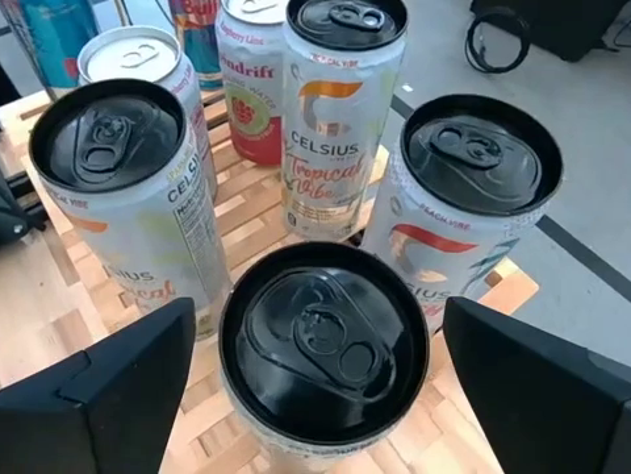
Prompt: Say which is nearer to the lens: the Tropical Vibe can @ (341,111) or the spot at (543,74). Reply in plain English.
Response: Should be the Tropical Vibe can @ (341,111).

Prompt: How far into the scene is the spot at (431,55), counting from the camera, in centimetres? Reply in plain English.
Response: I'd estimate 211.3 cm.

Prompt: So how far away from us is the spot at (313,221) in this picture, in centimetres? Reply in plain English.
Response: That's 28.0 cm.

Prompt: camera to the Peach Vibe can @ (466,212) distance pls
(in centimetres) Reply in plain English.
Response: That's 13.8 cm.

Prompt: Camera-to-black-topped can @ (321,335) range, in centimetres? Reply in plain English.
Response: 10.6 cm.

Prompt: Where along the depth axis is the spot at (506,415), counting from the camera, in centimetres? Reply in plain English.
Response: Maybe 8.5 cm.

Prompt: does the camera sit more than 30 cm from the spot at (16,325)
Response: yes

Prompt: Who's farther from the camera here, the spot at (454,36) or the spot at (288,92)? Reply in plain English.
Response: I'd go with the spot at (454,36).

